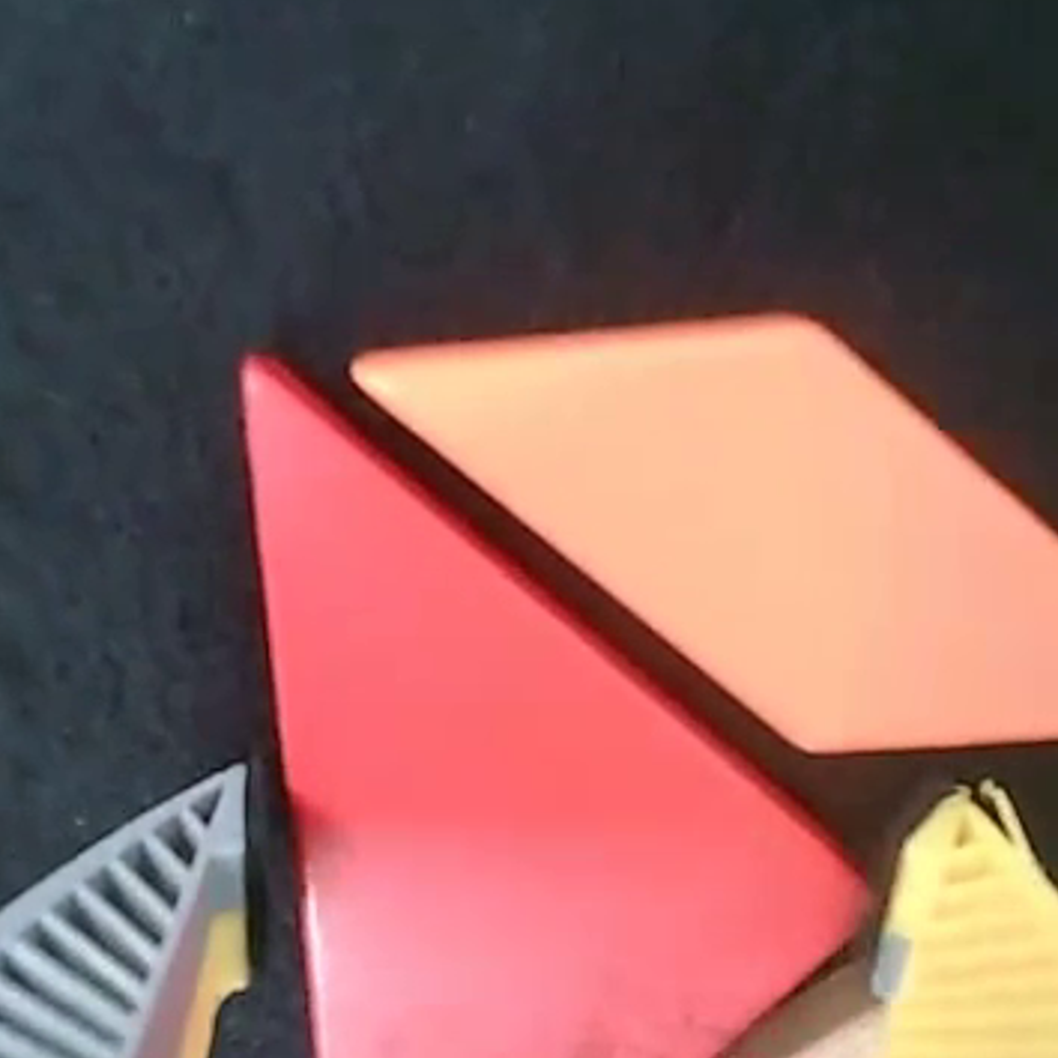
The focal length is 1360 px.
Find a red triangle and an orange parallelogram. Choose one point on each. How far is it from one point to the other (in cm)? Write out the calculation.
Red triangle: pixel (512, 895), depth ≈ 11.0 cm
Orange parallelogram: pixel (781, 533), depth ≈ 10.3 cm
Gap in the image plane ≈ 3.5 cm
Depth gap = 11.0 - 10.3 = 0.7 cm
Distance = sqrt(gap in the image plane^2 + depth gap^2) = sqrt(3.5^2 + 0.7^2) = 3.6 cm
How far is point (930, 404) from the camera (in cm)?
10.5
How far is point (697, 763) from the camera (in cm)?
10.6
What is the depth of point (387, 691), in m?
0.106
